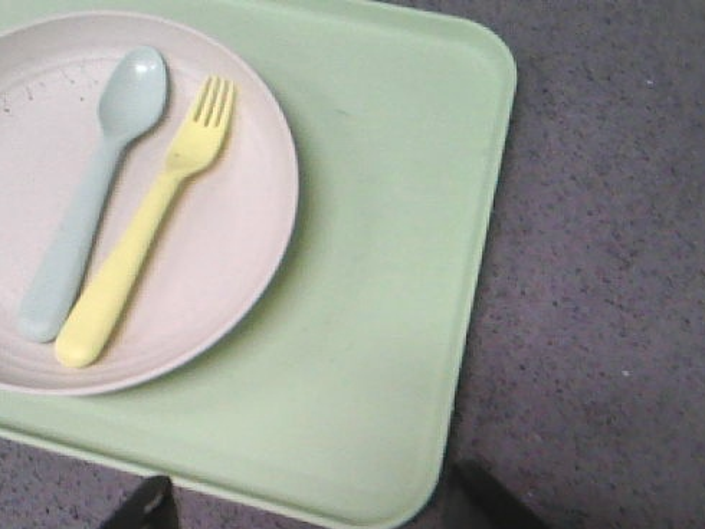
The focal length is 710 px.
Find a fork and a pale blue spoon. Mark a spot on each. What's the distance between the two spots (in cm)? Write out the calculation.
Fork: pixel (85, 334), depth ≈ 32.2 cm
Pale blue spoon: pixel (133, 99), depth ≈ 36.2 cm
Difference across the image ≈ 12.0 cm
Depth difference = 36.2 − 32.2 = 4.0 cm
Straight-line distance = √(difference across the image² + depth difference²) = √(12.0² + 4.0²) = 12.6 cm
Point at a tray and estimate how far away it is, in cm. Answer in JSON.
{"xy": [308, 417], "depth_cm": 31.6}
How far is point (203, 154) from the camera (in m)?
0.35
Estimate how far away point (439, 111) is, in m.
0.37
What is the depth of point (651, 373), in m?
0.32
